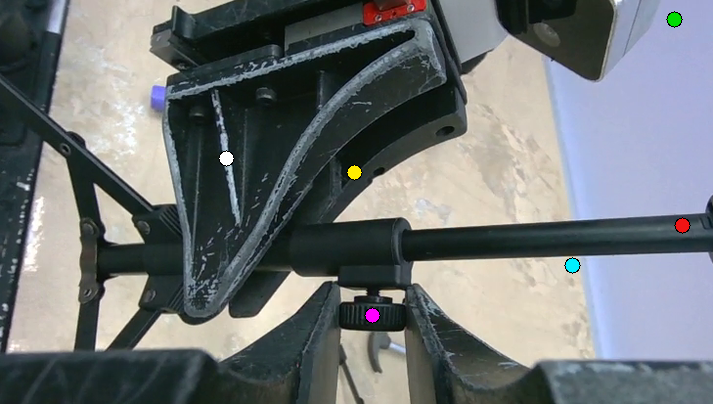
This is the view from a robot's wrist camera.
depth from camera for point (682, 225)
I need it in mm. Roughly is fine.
Its depth is about 106 mm.
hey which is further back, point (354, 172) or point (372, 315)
It would be point (354, 172).
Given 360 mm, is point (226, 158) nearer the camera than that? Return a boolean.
true
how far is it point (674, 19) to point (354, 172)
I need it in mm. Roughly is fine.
I'd say 656 mm.
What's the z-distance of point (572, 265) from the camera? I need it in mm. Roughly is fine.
That's 641 mm.
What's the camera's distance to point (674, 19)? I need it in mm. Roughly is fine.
Point (674, 19) sits about 576 mm away.
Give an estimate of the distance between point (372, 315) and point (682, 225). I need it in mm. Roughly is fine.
That's roughly 88 mm.
